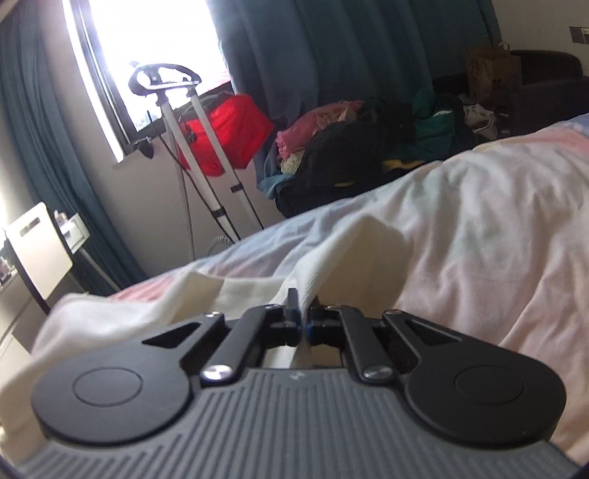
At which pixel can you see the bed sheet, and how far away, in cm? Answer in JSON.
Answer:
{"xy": [479, 221], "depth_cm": 25.1}

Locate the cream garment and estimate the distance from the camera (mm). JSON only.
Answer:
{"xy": [206, 295], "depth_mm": 258}

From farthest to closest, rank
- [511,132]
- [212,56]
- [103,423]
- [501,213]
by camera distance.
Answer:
[212,56] → [511,132] → [501,213] → [103,423]

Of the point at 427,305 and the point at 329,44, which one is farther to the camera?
the point at 329,44

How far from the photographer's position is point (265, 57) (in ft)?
3.473

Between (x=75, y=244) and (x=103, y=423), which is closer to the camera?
(x=103, y=423)

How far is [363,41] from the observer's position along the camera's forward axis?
1076 mm

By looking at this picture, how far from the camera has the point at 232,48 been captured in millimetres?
1030

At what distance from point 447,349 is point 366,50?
1.402m

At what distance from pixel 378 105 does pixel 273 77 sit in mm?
485

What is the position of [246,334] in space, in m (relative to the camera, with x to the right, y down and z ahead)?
(-0.016, 0.031, 0.076)

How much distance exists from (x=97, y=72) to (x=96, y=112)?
26.8cm

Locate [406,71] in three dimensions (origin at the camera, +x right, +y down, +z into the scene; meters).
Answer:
(0.540, -0.802, 1.149)

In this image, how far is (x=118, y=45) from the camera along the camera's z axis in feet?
3.517

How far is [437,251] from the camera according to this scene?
0.245 metres

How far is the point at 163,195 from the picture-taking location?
140.5 cm

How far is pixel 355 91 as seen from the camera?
119.7cm

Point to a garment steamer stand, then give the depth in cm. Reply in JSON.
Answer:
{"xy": [186, 149], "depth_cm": 78.2}

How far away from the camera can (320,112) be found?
3.580 ft

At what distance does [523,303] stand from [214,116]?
105.4cm
